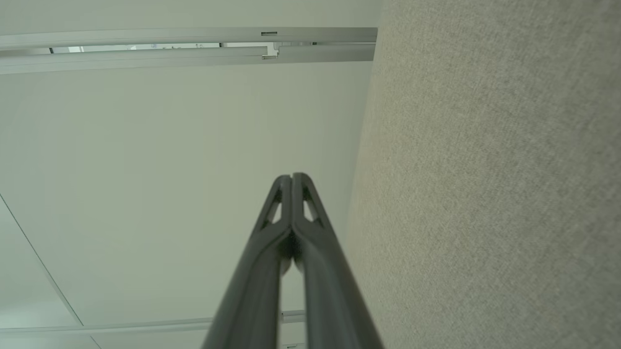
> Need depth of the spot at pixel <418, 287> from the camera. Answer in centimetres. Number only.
29
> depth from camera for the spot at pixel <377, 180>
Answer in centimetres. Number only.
40
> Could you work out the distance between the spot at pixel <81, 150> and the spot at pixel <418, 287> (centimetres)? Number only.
72
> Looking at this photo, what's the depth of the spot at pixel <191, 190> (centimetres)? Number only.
73
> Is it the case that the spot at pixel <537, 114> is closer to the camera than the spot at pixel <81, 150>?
Yes.
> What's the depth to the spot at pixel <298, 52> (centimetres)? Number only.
58
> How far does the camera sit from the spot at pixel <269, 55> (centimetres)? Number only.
58
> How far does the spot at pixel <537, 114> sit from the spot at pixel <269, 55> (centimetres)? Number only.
50
